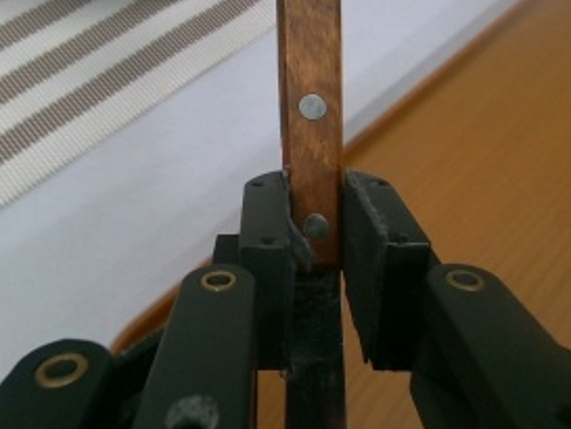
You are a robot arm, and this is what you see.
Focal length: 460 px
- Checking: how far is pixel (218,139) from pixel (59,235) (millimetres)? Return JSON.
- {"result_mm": 72}
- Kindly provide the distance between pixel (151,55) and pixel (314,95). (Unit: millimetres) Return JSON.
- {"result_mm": 126}
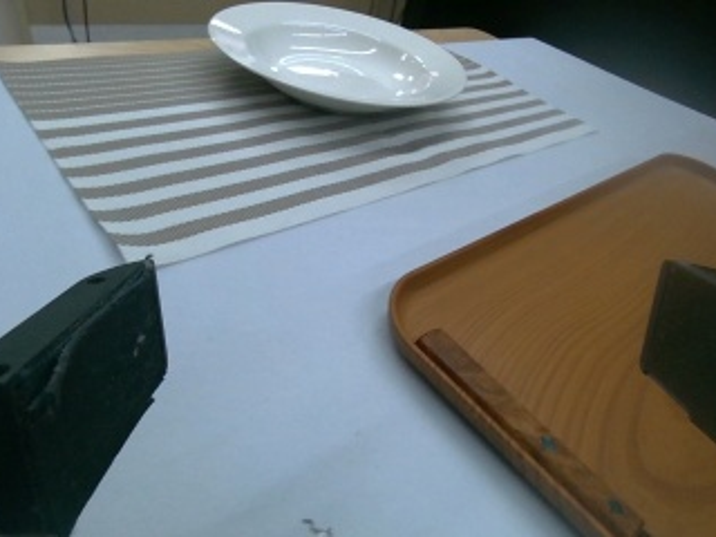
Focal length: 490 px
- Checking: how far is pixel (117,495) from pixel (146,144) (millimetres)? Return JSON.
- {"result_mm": 212}
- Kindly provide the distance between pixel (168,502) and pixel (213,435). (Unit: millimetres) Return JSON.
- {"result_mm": 25}
